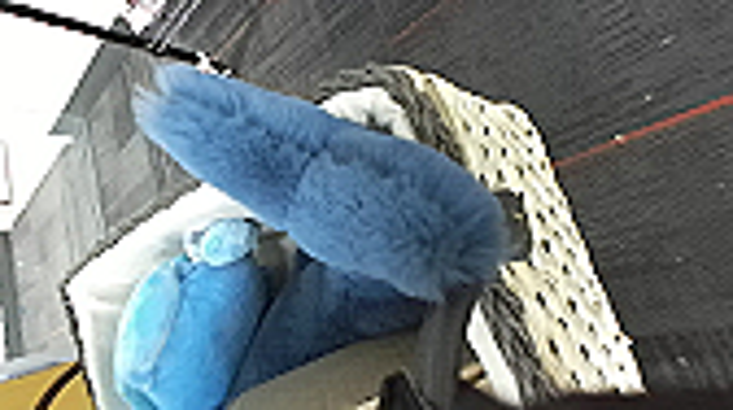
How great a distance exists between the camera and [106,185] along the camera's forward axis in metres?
1.572

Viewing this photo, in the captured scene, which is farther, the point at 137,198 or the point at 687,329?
the point at 137,198

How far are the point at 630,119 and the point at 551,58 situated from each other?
136 mm

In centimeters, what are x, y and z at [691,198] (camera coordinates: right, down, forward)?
(40.6, -1.2, 45.7)

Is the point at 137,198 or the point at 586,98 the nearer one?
the point at 586,98

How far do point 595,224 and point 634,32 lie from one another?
251 millimetres

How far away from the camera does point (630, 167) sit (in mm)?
495

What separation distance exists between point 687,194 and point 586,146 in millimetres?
126

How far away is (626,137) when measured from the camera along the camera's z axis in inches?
19.52

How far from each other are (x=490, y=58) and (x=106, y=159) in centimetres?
161.0

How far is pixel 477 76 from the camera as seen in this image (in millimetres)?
611

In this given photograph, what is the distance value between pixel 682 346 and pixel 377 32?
0.677 meters

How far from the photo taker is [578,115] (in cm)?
52.8

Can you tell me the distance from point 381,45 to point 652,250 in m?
0.545

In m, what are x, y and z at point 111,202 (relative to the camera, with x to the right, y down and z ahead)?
(-1.005, -0.023, 1.557)

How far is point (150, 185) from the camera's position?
1347 mm

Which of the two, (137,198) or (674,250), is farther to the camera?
(137,198)

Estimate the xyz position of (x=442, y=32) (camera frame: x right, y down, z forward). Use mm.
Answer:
(147, -297, 642)

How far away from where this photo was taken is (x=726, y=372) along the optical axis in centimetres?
44.5

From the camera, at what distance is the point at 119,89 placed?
4.851 feet

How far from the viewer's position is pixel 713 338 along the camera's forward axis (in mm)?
450
